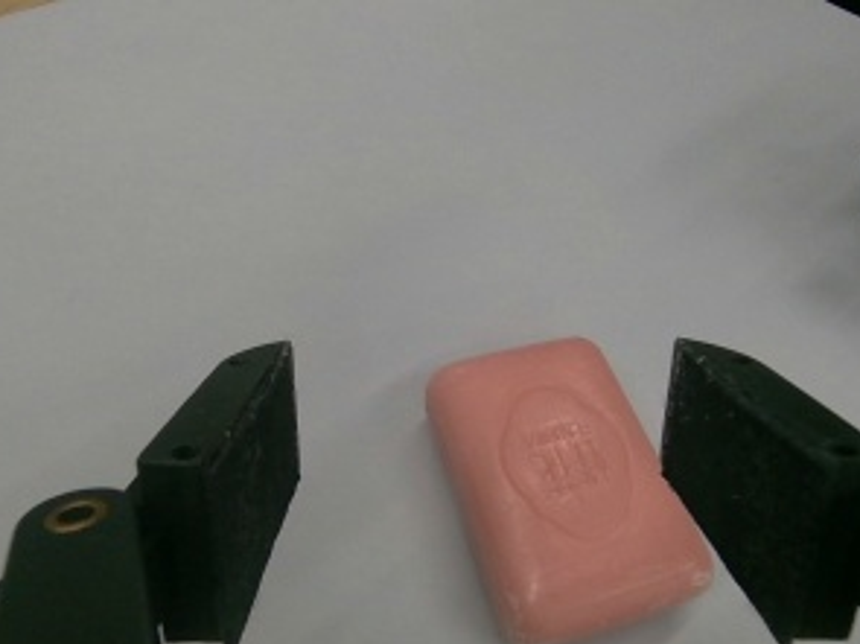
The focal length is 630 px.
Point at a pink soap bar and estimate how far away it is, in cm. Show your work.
Pixel: (590, 549)
Edges: (523, 347), (615, 624)
Apparent span = sqrt((615 - 523)^2 + (624 - 347)^2) = 292 px
Actual span: about 7.5 cm
Depth = focal length * actual span / apparent span = 630 * 7.5 / 292 = 16.2 cm
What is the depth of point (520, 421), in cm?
16.7
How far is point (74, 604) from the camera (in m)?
0.05
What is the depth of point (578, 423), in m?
0.17
